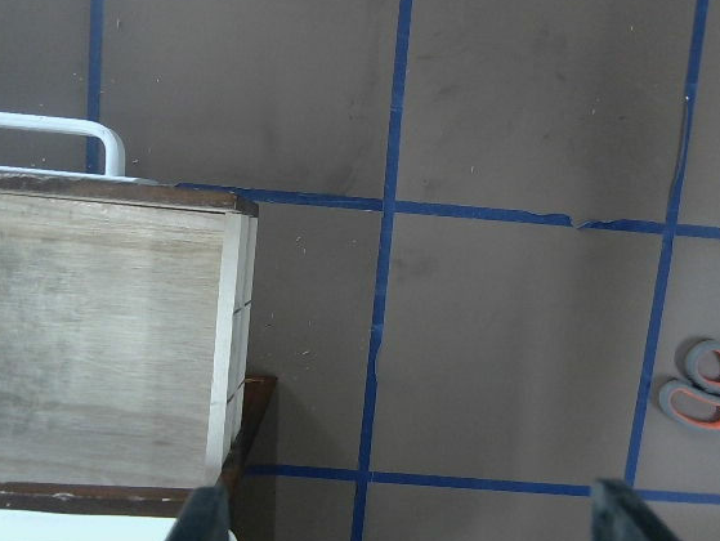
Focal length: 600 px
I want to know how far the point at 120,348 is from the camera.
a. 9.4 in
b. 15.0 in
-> b
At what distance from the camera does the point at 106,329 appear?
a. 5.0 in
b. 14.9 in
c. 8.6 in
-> b
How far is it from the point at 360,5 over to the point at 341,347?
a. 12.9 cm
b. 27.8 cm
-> b
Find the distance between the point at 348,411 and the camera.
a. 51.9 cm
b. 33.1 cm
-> a
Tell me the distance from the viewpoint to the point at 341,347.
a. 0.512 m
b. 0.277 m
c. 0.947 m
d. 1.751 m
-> a
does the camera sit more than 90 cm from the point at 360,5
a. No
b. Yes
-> a
